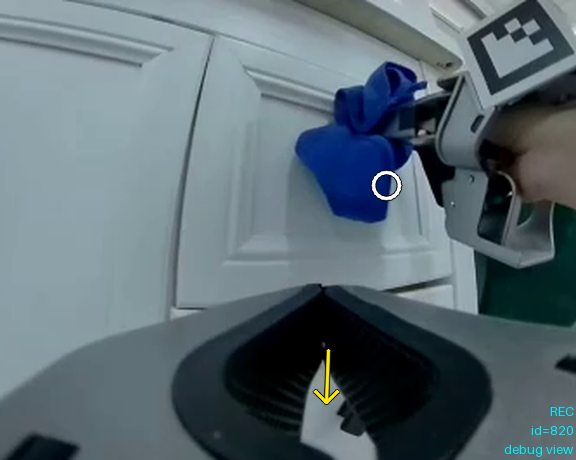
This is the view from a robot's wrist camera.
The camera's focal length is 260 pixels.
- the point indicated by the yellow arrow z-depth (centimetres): 21.6
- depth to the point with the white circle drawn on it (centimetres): 20.3
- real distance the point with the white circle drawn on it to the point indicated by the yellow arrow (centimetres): 19.3
